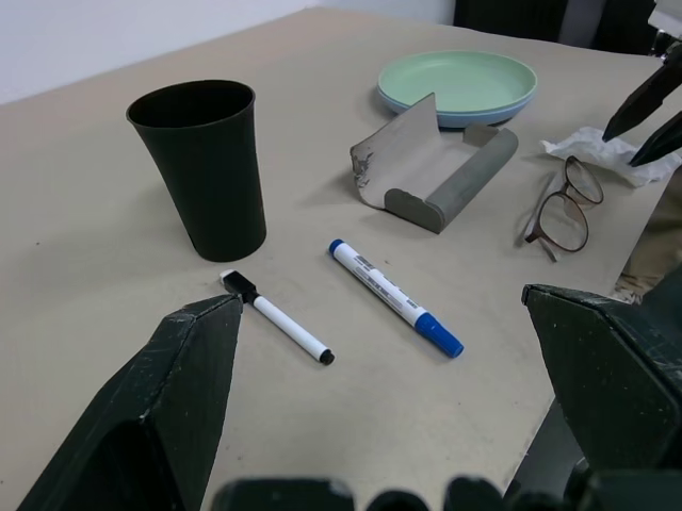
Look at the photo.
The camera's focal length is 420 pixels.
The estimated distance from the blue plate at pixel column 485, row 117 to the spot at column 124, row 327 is 15.6 inches.
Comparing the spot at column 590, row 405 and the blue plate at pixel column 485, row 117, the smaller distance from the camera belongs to the spot at column 590, row 405.
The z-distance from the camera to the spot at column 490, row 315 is 10.8 inches.
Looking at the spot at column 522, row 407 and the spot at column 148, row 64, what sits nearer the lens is the spot at column 522, row 407.
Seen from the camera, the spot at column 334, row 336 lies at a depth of 10.4 inches.
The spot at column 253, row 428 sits 8.7 inches from the camera.
